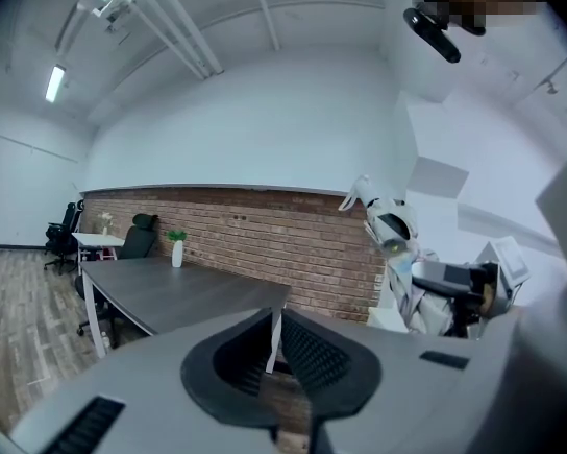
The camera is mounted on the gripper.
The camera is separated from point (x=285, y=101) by 1085 mm.
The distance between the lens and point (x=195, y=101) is 1284 mm.
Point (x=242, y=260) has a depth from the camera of 1161 mm.
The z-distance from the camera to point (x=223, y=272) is 1117 mm.
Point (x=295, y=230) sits 1114 mm from the camera.
